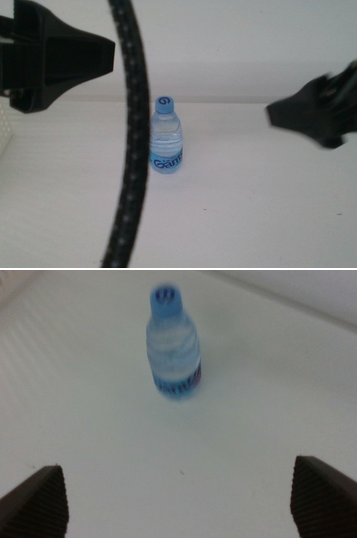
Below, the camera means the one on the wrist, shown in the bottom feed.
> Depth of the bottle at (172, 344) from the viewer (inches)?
approximately 15 in
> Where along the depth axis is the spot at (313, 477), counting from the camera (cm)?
approximately 10 cm
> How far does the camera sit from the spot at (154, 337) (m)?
approximately 0.39 m
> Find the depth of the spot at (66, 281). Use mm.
approximately 580 mm
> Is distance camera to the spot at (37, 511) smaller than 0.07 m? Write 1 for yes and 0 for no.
0
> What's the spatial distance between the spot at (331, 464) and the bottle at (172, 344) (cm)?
approximately 24 cm
